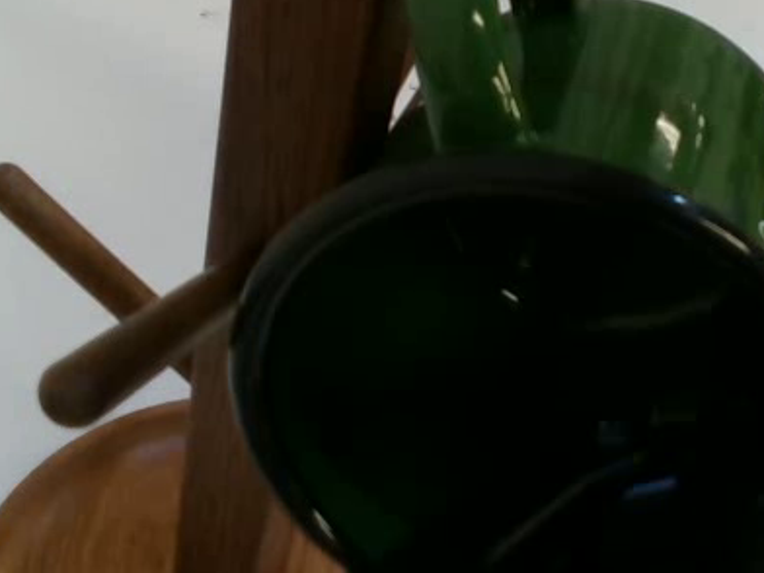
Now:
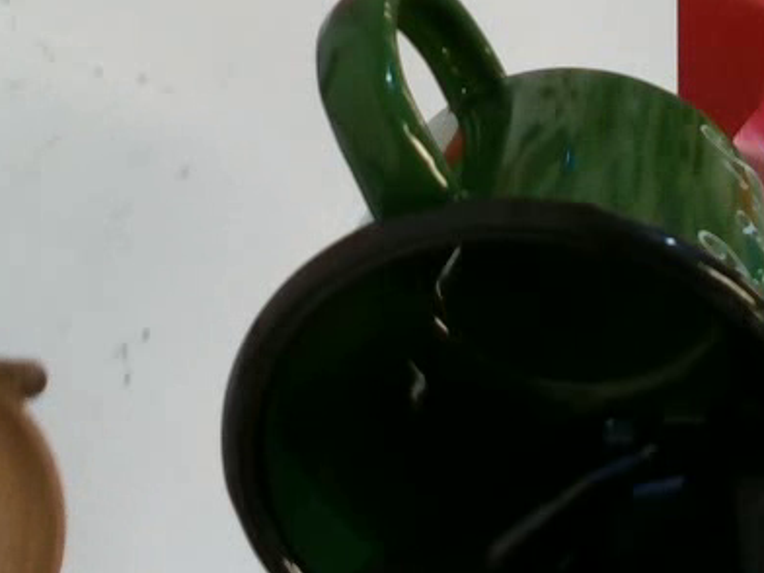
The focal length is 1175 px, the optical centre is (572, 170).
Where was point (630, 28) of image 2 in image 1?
out of view
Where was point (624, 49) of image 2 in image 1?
out of view
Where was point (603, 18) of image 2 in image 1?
out of view
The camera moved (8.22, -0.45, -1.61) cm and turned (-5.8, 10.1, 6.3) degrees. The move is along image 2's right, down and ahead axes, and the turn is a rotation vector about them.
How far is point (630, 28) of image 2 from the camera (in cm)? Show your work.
Same point in image 1: out of view, so can't triangulate
Estimated depth ≈ 71.3 cm
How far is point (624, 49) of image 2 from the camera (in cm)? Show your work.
Same point in image 1: out of view, so can't triangulate
Estimated depth ≈ 69.7 cm
